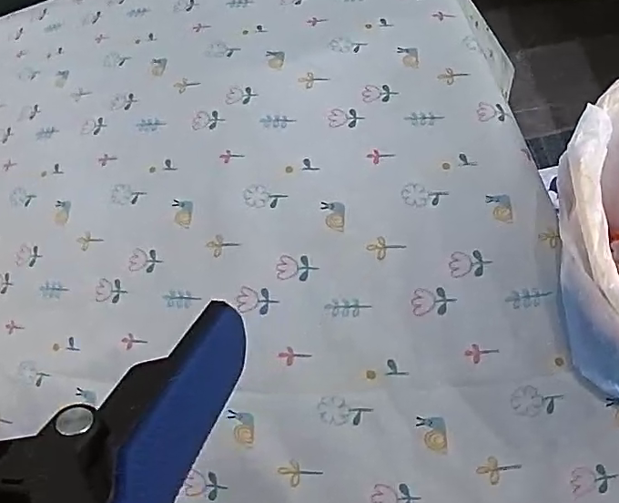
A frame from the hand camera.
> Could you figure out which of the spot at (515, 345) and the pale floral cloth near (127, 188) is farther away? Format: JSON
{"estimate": "pale floral cloth near (127, 188)"}
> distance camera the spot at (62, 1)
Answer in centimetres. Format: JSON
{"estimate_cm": 49.3}
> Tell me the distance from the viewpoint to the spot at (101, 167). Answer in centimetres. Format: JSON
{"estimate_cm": 38.6}
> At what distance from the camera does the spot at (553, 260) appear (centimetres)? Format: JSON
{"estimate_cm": 29.4}
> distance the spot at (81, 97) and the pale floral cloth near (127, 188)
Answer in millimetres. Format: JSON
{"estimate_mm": 112}
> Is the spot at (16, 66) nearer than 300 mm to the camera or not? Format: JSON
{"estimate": false}
